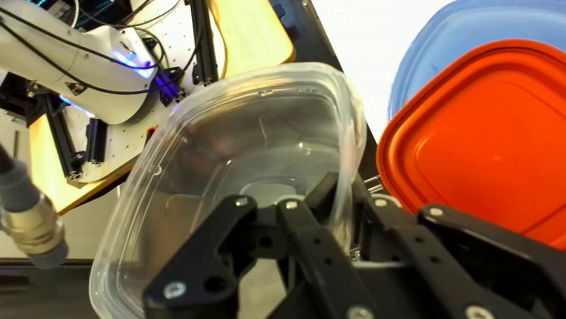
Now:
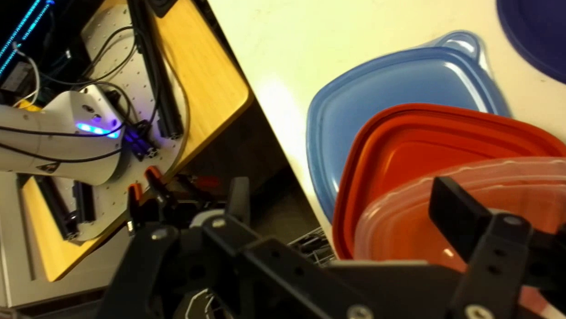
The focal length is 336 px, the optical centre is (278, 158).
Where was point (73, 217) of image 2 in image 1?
[80, 156]
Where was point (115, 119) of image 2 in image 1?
[149, 61]
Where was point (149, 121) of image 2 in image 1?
[183, 68]
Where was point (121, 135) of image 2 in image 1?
[152, 77]
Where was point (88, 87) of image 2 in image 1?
[126, 30]
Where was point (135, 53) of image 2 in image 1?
[181, 5]
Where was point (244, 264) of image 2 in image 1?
on the gripper
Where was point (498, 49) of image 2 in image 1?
out of view
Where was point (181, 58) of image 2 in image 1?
[226, 14]
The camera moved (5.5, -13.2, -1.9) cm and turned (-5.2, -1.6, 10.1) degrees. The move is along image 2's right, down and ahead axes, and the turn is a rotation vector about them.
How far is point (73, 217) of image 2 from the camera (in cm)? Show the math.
Same point in image 1: (80, 156)
Lens distortion: small
With the camera's turn undone = (80, 156) rotated by (5.2, 1.6, -10.1) degrees = (92, 159)
Shift in y = 159 - 217 = -58 px
Pixels from centre = 159 - 158 = 1 px
Depth = (focal length * move down - pixels from centre * move ahead) / shift = (336 * (-13.2) - 1 * (-1.9)) / (-58) = (-4435.2 - (-1.9)) / (-58) = -4433.3 / (-58) = 76.4 cm
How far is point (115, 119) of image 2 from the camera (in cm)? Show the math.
Same point in image 1: (149, 61)
Lens distortion: small
With the camera's turn undone = (149, 61) rotated by (5.2, 1.6, -10.1) degrees = (138, 53)
Shift in y = 53 - 119 = -66 px
Pixels from centre = 53 - 158 = -105 px
Depth = (focal length * move down - pixels from centre * move ahead) / shift = (336 * (-13.2) - (-105) * (-1.9)) / (-66) = (-4435.2 - 199.5) / (-66) = -4634.7 / (-66) = 70.2 cm
